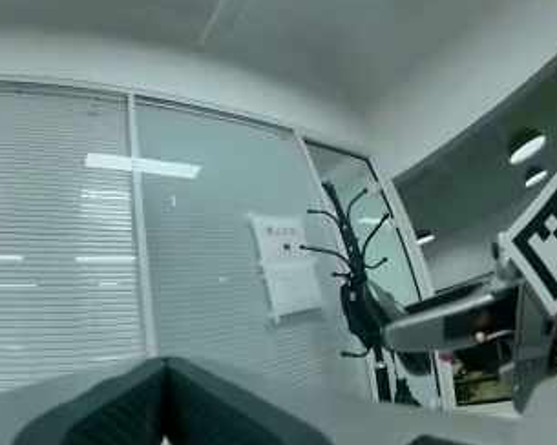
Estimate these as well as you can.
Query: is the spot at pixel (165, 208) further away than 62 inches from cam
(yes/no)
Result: no
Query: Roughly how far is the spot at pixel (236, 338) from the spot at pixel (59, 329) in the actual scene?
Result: 24.4 inches
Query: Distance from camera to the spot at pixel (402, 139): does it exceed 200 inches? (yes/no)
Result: no
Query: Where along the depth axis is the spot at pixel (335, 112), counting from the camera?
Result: 92.5 inches
